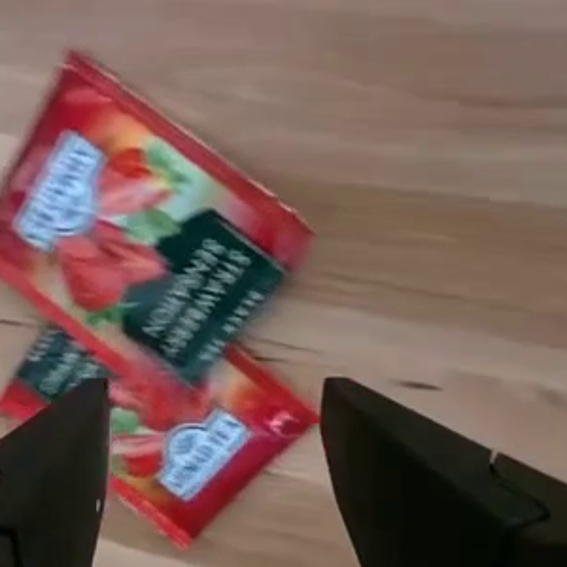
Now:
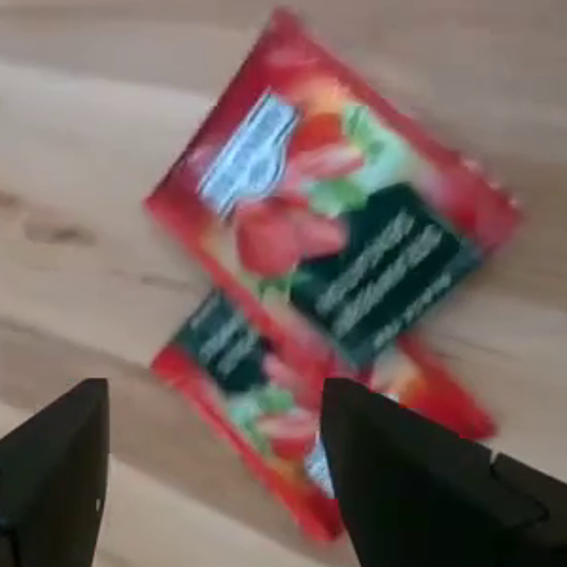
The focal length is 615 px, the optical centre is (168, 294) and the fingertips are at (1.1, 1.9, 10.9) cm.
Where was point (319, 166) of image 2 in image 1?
[130, 199]
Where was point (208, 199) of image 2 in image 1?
[30, 237]
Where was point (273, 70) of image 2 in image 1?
[73, 109]
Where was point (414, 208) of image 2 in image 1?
[223, 232]
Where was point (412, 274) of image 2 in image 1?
[230, 292]
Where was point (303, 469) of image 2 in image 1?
[156, 482]
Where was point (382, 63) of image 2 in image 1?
[173, 99]
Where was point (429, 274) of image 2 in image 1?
[244, 291]
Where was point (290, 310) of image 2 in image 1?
[124, 337]
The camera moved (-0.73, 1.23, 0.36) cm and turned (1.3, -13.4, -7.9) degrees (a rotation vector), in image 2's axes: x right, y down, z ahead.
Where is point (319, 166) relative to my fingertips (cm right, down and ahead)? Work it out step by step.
In image 1: (130, 199)
Lens distortion: small
Corrected for the turn = (130, 199) rotated by (-1.3, 13.4, 7.9) degrees = (287, 218)
Disparity in y = 218 - 166 = 52 px
Pixels from centre = 218 - 294 = -76 px
Depth = (focal length * move down - pixels from centre * move ahead) / disparity = (615 * 1.23 - (-76) * 0.36) / 52 = (756.45 - (-27.36)) / 52 = 783.81 / 52 = 15.1 cm
Right of the camera = (x - centre x) * depth / focal length = (319 - 168) * 15.1 / 615 = 3.7 cm
Down from the camera = (y - centre y) * depth / focal length = (166 - 294) * 15.1 / 615 = -3.1 cm
Offset = (right, down, depth) - fingertips = (3.7, -3.1, 15.1) - (1.1, 1.9, 10.9) = (2.6, -5.0, 4.2) cm
Between the fingers? no
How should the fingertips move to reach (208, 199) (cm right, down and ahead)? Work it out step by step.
In image 1: (30, 237)
Lens distortion: small
Corrected for the turn = (30, 237) rotated by (-1.3, 13.4, 7.9) degrees = (184, 244)
Disparity in y = 244 - 199 = 45 px
Pixels from centre = 244 - 294 = -50 px
Depth = (focal length * move down - pixels from centre * move ahead) / disparity = (615 * 1.23 - (-50) * 0.36) / 45 = (756.45 - (-18)) / 45 = 774.45 / 45 = 17.2 cm
Right of the camera = (x - centre x) * depth / focal length = (208 - 168) * 17.2 / 615 = 1.1 cm
Down from the camera = (y - centre y) * depth / focal length = (199 - 294) * 17.2 / 615 = -2.7 cm
Offset = (right, down, depth) - fingertips = (1.1, -2.7, 17.2) - (1.1, 1.9, 10.9) = (0.0, -4.6, 6.3) cm
Between the fingers? no
